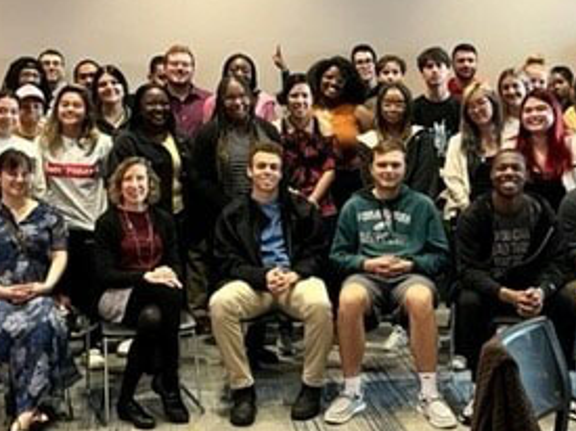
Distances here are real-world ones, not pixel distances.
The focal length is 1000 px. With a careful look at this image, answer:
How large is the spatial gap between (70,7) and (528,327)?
4.51 meters

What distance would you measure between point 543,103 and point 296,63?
2.27 meters

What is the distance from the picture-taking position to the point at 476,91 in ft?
15.3

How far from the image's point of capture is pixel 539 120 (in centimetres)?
452

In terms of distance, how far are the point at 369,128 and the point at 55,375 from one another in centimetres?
198

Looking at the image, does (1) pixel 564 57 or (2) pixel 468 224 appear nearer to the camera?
(2) pixel 468 224

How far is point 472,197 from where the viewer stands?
4702 millimetres

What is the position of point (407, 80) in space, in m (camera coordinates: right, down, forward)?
(0.78, -0.88, 6.53)

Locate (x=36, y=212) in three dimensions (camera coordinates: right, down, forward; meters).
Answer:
(-1.04, -0.01, 4.11)

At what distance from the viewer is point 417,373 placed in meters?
4.35

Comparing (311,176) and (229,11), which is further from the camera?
(229,11)

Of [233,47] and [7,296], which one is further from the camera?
[233,47]

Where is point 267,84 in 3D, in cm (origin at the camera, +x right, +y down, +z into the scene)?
(-14, -85, 648)

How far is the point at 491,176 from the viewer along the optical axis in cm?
442

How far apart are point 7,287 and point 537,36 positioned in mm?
4111

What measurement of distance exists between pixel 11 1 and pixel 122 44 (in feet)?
2.40

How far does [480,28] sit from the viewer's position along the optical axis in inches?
260

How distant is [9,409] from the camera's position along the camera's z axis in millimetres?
3989

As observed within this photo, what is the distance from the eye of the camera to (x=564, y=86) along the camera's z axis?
5887mm

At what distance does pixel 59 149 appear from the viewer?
14.6 feet

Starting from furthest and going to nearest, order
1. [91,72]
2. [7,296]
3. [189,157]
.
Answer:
[91,72], [189,157], [7,296]

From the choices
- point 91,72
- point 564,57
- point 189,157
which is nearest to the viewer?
point 189,157

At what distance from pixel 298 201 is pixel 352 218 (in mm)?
257
